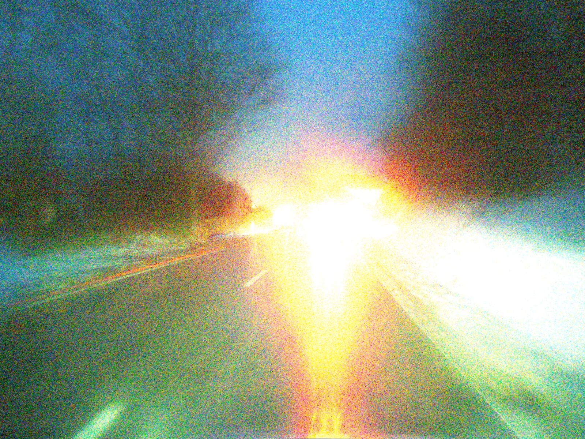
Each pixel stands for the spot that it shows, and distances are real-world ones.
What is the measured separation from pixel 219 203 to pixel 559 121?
61901mm

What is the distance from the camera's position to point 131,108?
2648 cm

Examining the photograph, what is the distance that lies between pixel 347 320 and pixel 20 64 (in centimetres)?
1208

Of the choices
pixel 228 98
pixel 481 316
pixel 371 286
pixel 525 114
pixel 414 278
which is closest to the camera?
pixel 481 316

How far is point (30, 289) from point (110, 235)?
49.5 ft

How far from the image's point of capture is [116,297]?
10.8 metres

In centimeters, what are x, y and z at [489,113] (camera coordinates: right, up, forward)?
(817, 418, 2410)

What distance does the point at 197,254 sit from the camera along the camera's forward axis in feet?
74.0

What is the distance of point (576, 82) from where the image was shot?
43.0 ft

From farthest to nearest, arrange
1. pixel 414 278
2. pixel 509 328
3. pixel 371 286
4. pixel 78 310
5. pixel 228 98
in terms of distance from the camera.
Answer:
pixel 228 98, pixel 414 278, pixel 371 286, pixel 78 310, pixel 509 328

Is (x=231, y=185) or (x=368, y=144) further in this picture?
(x=231, y=185)

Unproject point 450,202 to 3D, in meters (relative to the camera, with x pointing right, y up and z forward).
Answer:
(7.86, 0.81, 29.05)

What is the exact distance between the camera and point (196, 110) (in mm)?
26701

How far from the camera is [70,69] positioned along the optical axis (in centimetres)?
1784

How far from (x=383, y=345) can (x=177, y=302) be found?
4475 mm

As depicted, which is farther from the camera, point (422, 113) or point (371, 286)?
point (422, 113)

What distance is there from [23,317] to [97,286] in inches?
136

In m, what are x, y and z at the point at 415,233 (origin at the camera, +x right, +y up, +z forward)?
(6.50, -0.69, 31.08)

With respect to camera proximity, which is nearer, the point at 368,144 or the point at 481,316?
the point at 481,316

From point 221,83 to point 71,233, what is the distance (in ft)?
33.4

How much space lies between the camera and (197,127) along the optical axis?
28.6 meters

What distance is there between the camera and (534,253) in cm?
1224

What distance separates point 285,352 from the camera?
262 inches
